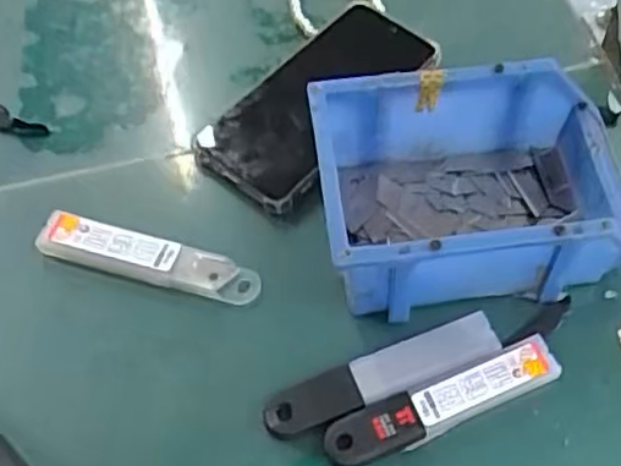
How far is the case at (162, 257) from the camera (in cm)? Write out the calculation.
Edges: (41, 229), (261, 290)
Physical size: about 12.9 cm
Size in the image = sqrt((261 - 41)^2 + (290 - 229)^2) = 228 px
Focal length: about 770 px
Depth = focal length * physical size / size in the image = 770 * 12.9 / 228 = 43.6 cm
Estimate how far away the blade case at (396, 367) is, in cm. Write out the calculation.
Edges: (264, 423), (492, 326)
Physical size: about 13.0 cm
Size in the image = sqrt((492 - 264)^2 + (423 - 326)^2) = 248 px
Depth = focal length * physical size / size in the image = 770 * 13.0 / 248 = 40.4 cm
